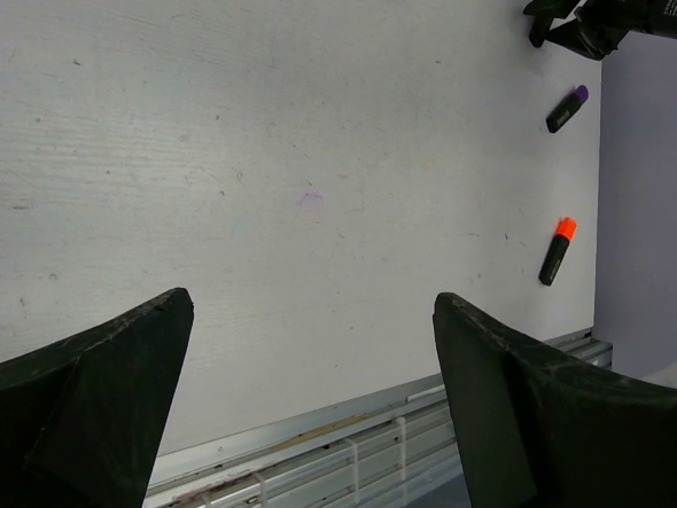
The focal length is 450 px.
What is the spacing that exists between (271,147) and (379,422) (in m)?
0.292

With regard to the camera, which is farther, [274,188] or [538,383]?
[274,188]

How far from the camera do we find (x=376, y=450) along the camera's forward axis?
0.458 m

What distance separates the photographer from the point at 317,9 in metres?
0.379

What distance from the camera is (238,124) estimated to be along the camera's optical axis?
340 millimetres

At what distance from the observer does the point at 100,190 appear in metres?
0.282

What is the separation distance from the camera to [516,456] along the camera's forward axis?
85 mm

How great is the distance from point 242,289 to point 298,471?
17.7 centimetres

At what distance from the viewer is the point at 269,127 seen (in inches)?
14.04

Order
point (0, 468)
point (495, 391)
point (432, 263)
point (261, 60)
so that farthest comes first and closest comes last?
point (432, 263) → point (261, 60) → point (495, 391) → point (0, 468)

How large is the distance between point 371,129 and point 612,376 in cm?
37.2

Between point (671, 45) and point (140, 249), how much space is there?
0.816m

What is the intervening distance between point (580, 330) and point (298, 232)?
22.37 inches

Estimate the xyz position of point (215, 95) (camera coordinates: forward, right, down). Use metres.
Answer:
(0.327, -0.091, -0.116)

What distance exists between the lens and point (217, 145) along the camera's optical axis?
330mm

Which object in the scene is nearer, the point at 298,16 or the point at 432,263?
the point at 298,16

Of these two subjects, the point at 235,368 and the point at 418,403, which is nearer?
the point at 235,368

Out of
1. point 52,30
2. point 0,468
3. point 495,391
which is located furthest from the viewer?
point 52,30

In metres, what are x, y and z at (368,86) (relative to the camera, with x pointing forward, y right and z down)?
(0.421, 0.028, -0.157)

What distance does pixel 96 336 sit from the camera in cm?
10.1

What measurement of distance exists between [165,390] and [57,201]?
0.650 feet

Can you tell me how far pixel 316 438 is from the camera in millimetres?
409

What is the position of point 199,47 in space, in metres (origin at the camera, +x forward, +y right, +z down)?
(0.317, -0.100, -0.148)
